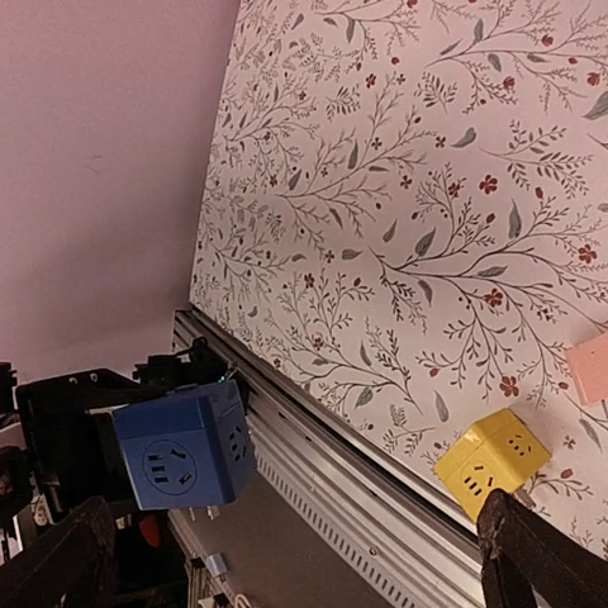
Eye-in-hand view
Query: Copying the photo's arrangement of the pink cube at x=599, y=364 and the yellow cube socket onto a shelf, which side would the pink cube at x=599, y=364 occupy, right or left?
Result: right
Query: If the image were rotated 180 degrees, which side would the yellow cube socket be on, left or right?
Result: left
